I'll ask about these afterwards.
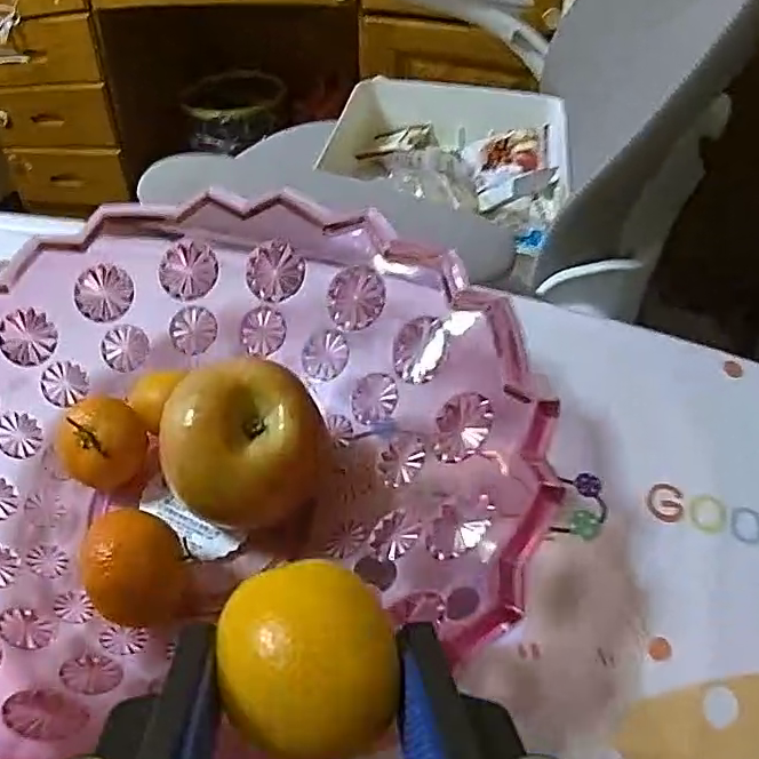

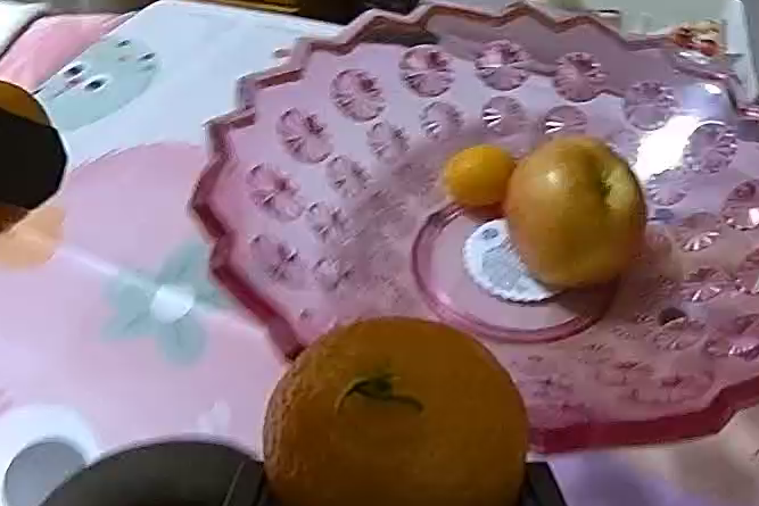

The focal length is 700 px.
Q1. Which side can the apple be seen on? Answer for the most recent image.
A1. Right

